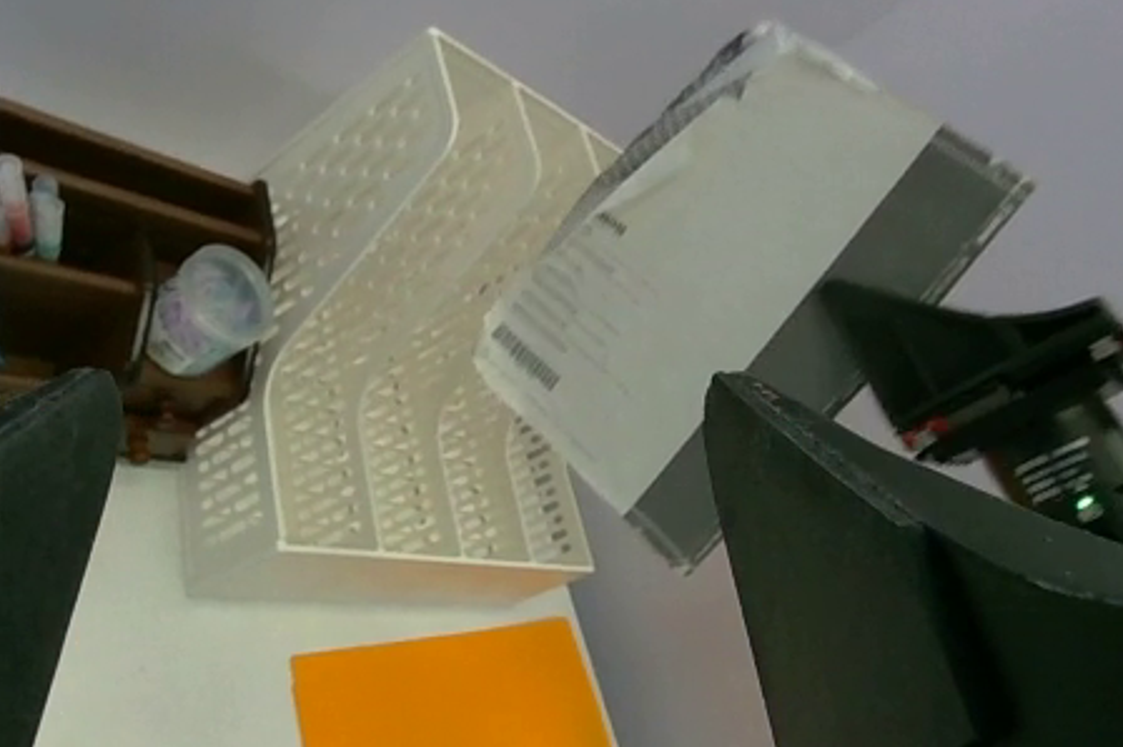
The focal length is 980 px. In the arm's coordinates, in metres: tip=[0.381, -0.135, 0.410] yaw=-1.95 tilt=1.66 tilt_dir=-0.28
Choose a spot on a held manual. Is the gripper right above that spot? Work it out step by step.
Held manual: at (730, 271)
Where the gripper would land: below the image
Gap right in the image ≈ 0.265 m
Gap up in the image ≈ 0.268 m
Image right, in the arm's axes = (cos(yaw), sin(yaw)) = (cos(-1.95), sin(-1.95)) = (-0.370, -0.929)
Image up, in the arm's axes = (-sin(yaw), cos(yaw)) = (0.929, -0.370)
Move = gap right · image right + gap up · image up = 0.265 · (-0.370, -0.929) + 0.268 · (0.929, -0.370) = (0.151, -0.345) m
Goal = tip + move = (0.381, -0.135) + (0.151, -0.345) = (0.532, -0.480) m
Length of the move = √(0.151² + (-0.345)²) = 0.377 m
Lined up (within 0.02 m)? 0.377 ≥ 0.02, so no
